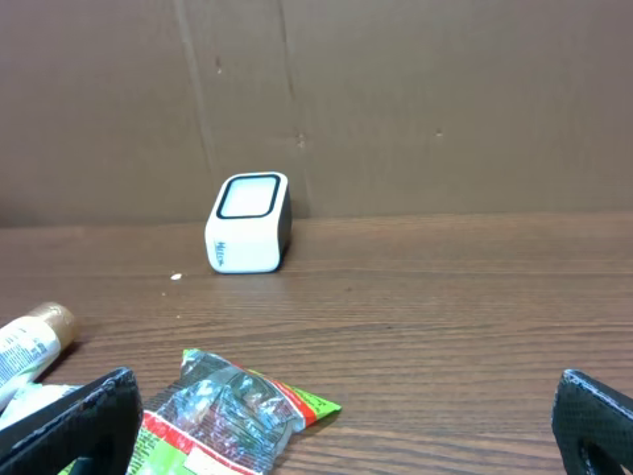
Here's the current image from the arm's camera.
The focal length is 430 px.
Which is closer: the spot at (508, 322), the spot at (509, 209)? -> spot at (508, 322)
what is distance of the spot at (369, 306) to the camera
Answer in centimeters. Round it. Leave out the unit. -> 43
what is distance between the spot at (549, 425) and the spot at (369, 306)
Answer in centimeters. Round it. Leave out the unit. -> 19
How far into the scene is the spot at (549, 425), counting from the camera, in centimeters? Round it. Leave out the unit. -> 28
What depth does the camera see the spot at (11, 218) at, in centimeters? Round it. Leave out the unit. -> 79
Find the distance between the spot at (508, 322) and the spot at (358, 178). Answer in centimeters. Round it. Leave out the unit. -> 31
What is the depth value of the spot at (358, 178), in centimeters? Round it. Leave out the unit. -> 62
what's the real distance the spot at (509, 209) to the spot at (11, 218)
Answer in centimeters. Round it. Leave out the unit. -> 84
